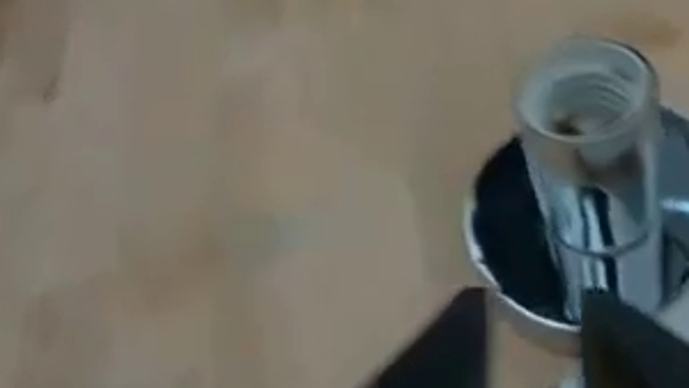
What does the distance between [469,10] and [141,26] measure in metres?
0.188

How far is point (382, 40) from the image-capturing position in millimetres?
361

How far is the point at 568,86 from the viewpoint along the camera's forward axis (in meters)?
0.209

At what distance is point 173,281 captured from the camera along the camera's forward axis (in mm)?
319

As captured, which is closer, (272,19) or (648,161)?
(648,161)

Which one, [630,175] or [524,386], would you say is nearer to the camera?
[630,175]

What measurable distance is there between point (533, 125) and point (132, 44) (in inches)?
11.09

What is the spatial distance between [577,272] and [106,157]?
0.237 m

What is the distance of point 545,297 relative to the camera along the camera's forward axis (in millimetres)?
242

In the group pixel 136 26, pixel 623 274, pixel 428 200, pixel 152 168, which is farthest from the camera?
pixel 136 26

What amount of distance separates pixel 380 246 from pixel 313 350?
0.046m

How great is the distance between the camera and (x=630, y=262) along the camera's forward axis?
0.233m

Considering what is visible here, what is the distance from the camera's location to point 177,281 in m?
0.318

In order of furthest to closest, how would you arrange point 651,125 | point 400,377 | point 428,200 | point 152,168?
point 152,168
point 428,200
point 651,125
point 400,377

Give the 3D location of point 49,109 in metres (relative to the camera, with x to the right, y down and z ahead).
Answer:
(-0.150, -0.044, 0.416)

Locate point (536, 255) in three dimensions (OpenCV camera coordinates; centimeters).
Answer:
(6.5, 2.1, 25.0)

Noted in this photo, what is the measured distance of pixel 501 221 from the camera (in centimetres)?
26.0

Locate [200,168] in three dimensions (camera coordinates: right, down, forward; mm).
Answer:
(-63, -11, 352)

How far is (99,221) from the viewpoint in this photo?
0.354 metres

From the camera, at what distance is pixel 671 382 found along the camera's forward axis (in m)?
0.071

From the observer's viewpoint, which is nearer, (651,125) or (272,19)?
(651,125)

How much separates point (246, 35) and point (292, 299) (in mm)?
164

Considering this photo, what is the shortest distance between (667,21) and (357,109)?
14.1 centimetres
